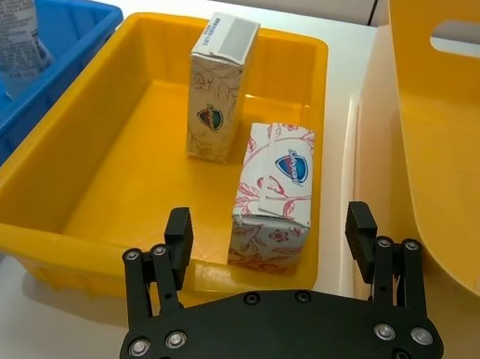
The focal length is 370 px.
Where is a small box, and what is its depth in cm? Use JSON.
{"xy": [222, 52], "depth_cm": 22.6}
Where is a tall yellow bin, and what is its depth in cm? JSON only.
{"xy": [455, 160], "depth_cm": 32.5}
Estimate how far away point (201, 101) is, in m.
0.248
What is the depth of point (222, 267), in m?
0.169
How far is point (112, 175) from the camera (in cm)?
28.0
